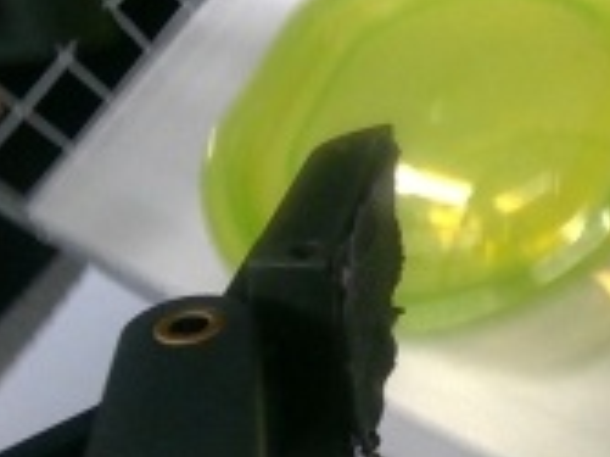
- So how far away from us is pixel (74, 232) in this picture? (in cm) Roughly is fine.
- Maybe 30 cm.
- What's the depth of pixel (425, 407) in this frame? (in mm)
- Around 192 mm.
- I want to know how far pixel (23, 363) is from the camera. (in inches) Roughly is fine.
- It's about 24 in away.
